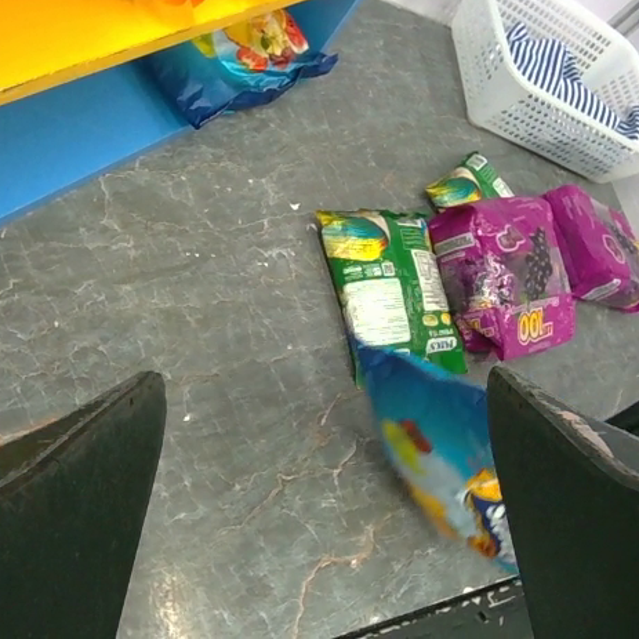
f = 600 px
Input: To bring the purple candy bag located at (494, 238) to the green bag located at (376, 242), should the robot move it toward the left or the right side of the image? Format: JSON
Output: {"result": "left"}
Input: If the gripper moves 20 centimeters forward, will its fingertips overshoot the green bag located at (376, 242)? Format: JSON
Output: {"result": false}
